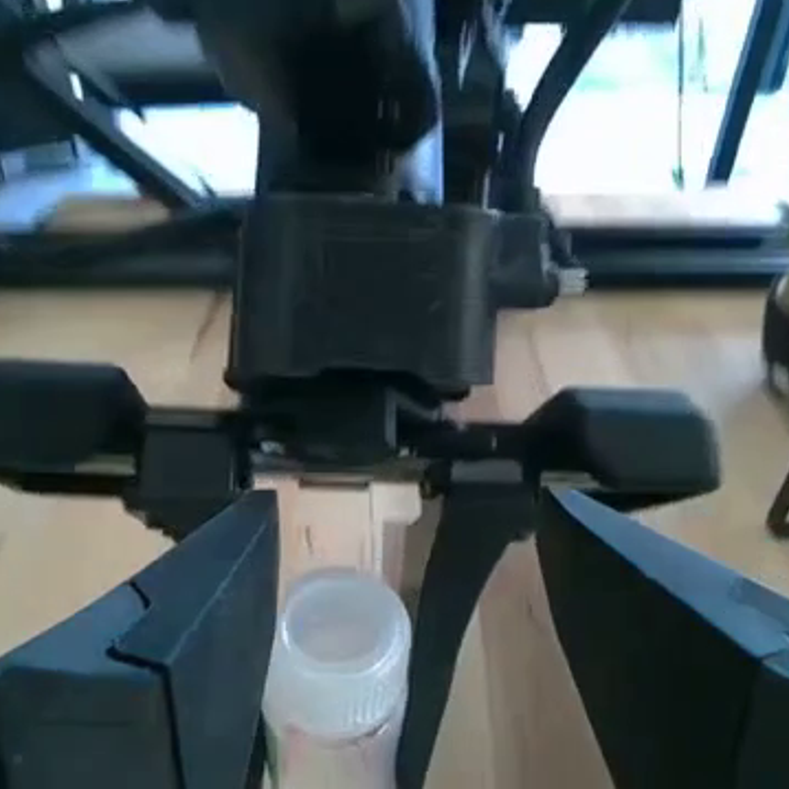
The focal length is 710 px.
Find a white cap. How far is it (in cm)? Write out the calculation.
Location: (335, 686)
Endpoints: (327, 737), (357, 571)
Span in the image = √((357 - 327)² + (737 - 571)²) = 169 px
Actual span ≈ 3.3 cm
Distance = focal length × actual span / span in the image = 710 × 3.3 / 169 = 13.9 cm
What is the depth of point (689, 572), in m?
0.076
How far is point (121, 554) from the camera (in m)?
0.346
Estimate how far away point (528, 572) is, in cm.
33.3
